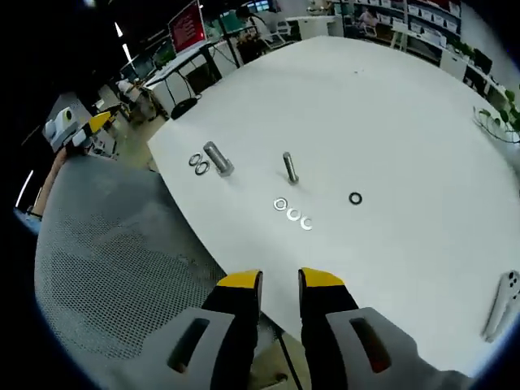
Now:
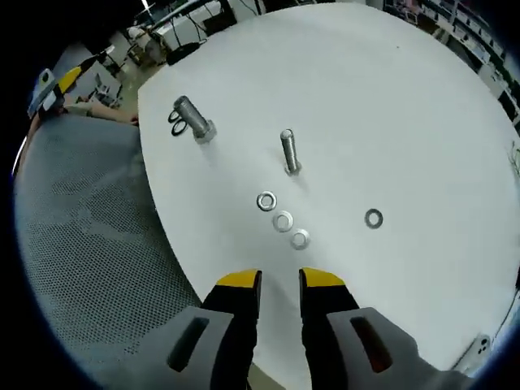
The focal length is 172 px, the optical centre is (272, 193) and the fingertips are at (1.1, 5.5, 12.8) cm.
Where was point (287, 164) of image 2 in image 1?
[289, 176]
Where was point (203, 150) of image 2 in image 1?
[227, 181]
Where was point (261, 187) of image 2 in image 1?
[274, 197]
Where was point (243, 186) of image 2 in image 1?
[260, 200]
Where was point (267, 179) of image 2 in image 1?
[277, 191]
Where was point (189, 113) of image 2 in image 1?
[216, 154]
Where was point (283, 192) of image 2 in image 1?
[290, 197]
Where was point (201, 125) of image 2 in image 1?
[223, 163]
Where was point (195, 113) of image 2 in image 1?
[219, 154]
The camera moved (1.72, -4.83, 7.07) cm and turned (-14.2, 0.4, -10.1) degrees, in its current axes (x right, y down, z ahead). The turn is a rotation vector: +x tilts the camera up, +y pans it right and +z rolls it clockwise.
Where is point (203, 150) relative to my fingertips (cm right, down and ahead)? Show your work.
In image 1: (227, 181)
Lens distortion: too large to triangulate
Depth ~ 19.5 cm
Right of the camera ~ -8.5 cm
Down from the camera ~ -5.3 cm
From the fingertips = (right, down, depth) - fingertips = (-8.5, -5.3, 19.5) - (1.1, 5.5, 12.8) = (-9.6, -10.8, 6.7) cm
Between the fingers? no
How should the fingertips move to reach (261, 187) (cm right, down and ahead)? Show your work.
In image 1: (274, 197)
Lens distortion: small
Without the rotation = (274, 197) rotated by (14.2, -0.4, 10.1) degrees = (276, 154)
Disparity in y = 154 - 187 = -33 px
Pixels from centre = 154 - 193 = -39 px
Depth = (focal length * move down - pixels from centre * move ahead) / disparity = (172 * (-4.83) - (-39) * 7.07) / (-33) = (-830.76 - (-275.73)) / (-33) = -555.03 / (-33) = 16.8 cm
Right of the camera = (x - centre x) * depth / focal length = (261 - 272) * 16.8 / 172 = -1.1 cm
Down from the camera = (y - centre y) * depth / focal length = (187 - 193) * 16.8 / 172 = -0.6 cm
From the fingertips = (right, down, depth) - fingertips = (-1.1, -0.6, 16.8) - (1.1, 5.5, 12.8) = (-2.2, -6.1, 4.0) cm
Between the fingers? no
